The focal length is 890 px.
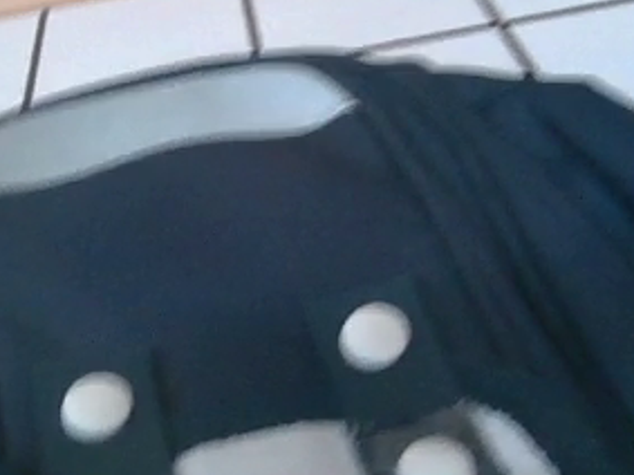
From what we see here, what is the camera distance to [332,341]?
0.192 metres

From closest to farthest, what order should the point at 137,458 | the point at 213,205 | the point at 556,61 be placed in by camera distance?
the point at 137,458 < the point at 213,205 < the point at 556,61

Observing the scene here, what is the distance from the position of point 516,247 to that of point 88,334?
10.1cm

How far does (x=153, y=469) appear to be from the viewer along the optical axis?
0.171 metres

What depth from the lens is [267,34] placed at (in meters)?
0.386

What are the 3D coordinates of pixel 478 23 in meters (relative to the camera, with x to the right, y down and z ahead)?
(0.066, -0.089, 0.370)

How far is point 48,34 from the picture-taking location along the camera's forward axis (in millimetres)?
413

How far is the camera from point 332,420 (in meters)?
0.181

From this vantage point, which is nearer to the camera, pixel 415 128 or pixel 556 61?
pixel 415 128

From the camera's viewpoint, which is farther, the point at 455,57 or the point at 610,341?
the point at 455,57

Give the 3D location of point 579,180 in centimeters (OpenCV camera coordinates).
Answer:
(6.7, -1.5, 23.0)

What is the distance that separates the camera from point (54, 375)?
186 mm

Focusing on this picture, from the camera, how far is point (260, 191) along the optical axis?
0.741 feet

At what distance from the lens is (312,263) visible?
8.21 inches

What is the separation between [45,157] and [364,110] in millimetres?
88

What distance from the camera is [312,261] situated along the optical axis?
0.209 metres

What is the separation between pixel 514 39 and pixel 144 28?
166 mm

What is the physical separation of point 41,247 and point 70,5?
257 mm

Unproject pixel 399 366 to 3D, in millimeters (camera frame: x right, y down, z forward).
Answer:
(17, 27, 187)

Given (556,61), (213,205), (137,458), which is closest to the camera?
(137,458)

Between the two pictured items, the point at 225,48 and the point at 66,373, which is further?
the point at 225,48

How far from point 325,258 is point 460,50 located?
176 millimetres

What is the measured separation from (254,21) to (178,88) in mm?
151
